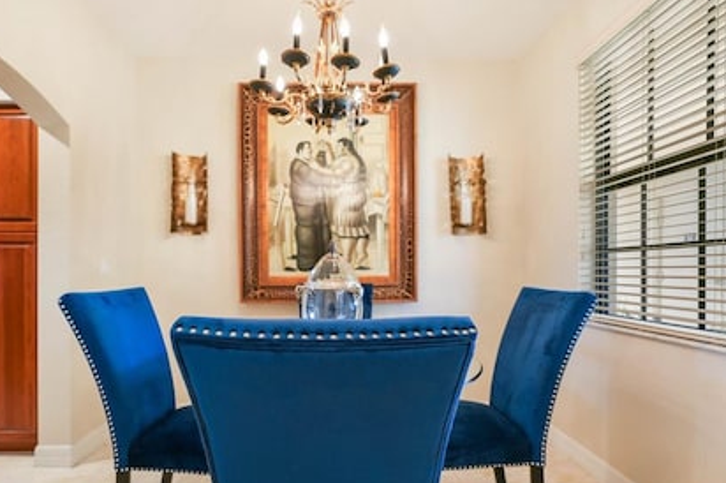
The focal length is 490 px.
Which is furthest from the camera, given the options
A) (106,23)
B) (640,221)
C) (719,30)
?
(106,23)

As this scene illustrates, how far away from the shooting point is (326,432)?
961mm

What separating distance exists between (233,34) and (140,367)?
2.37m

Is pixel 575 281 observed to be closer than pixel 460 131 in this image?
Yes

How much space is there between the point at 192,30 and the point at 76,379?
230 cm

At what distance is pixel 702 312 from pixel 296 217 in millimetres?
2446

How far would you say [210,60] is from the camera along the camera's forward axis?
3.67m

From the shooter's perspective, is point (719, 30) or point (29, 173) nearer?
point (719, 30)

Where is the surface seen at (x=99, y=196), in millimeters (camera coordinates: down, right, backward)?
(-269, -1653, -3064)

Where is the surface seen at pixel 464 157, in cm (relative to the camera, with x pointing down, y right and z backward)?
(-59, 73, -373)

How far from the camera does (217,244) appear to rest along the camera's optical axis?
3.57 m

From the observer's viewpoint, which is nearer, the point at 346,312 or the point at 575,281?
the point at 346,312

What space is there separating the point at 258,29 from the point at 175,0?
528 mm

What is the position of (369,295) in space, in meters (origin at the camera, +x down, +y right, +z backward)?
(0.33, 0.03, -2.88)

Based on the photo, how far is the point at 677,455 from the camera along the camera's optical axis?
2.01 m

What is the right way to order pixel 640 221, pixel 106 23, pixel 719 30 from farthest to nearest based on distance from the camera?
pixel 106 23 → pixel 640 221 → pixel 719 30

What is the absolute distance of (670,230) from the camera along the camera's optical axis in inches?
88.8

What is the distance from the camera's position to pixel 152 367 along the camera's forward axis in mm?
1975

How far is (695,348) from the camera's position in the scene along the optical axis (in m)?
1.95

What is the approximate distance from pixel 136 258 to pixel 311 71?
179 cm

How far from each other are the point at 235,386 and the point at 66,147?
2464mm

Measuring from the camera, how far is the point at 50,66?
2611mm

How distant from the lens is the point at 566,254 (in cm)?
304
